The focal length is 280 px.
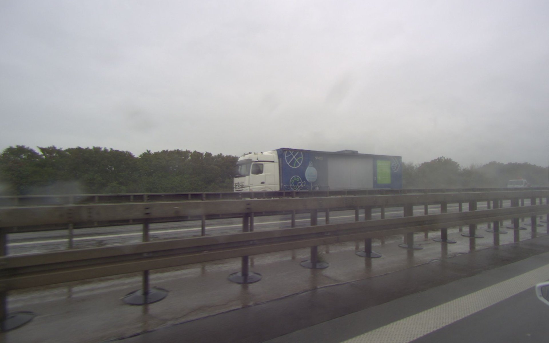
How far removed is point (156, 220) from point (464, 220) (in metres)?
6.62

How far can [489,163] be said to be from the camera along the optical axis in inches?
2443

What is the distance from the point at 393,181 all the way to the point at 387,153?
262 centimetres

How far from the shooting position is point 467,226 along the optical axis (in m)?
7.46

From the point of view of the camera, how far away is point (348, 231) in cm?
474

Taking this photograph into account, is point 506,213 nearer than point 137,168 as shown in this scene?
Yes

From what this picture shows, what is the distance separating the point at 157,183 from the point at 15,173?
9810 millimetres

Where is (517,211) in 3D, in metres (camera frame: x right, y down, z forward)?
(6.90, 1.06, 8.07)

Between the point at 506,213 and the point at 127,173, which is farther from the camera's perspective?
the point at 127,173

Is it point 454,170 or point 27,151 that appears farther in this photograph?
point 454,170

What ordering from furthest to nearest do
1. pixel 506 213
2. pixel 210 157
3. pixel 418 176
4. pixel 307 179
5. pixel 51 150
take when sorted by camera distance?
pixel 418 176, pixel 210 157, pixel 51 150, pixel 307 179, pixel 506 213

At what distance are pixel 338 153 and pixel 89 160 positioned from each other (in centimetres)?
2050

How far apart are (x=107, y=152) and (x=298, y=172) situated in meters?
16.2

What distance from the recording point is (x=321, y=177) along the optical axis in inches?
869

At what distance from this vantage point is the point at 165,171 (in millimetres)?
26830

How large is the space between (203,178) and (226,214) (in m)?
25.0

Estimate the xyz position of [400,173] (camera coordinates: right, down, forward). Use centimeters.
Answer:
(1201, 1, 2733)

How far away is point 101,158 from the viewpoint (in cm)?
2323

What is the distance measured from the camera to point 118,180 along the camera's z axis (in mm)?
24330

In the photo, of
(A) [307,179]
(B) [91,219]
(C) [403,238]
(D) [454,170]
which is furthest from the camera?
(D) [454,170]

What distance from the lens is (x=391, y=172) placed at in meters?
26.6

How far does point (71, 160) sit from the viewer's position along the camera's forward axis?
2248 cm

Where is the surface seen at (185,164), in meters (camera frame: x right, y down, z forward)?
(-8.98, -0.88, 27.85)
